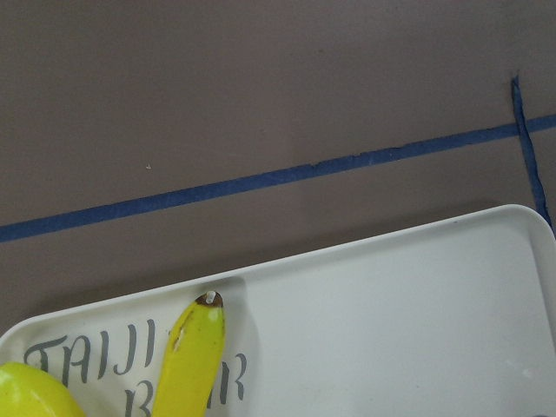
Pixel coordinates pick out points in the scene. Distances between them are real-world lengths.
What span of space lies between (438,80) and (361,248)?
5.42 inches

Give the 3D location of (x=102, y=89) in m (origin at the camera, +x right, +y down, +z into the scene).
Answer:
(-0.114, -0.078, 0.260)

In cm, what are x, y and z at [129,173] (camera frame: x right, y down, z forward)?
(-9.6, -2.4, 26.0)

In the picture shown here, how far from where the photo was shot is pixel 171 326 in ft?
0.842

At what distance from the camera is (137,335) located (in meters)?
0.254

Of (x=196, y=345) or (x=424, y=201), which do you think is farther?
(x=424, y=201)

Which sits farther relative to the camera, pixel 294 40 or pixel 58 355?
pixel 294 40

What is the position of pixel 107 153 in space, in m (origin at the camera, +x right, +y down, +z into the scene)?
(-0.110, -0.037, 0.259)

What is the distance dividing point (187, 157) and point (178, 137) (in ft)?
0.047

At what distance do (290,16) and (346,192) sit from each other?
12.9cm

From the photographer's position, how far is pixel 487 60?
11.96 inches

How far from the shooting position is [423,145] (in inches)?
11.50

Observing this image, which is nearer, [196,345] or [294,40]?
[196,345]

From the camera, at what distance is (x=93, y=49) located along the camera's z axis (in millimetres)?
261

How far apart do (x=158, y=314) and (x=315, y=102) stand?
0.176 metres

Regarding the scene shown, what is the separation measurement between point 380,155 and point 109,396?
0.237 m

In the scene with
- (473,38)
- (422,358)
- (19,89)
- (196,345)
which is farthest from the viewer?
(473,38)

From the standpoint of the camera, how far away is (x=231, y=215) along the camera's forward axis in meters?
0.268

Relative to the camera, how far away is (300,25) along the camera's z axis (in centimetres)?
28.3

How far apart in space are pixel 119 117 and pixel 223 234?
0.101 metres

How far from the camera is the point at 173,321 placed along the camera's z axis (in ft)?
0.844

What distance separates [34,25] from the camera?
10.09 inches

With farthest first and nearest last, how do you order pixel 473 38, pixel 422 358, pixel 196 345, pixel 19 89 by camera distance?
pixel 473 38, pixel 422 358, pixel 19 89, pixel 196 345
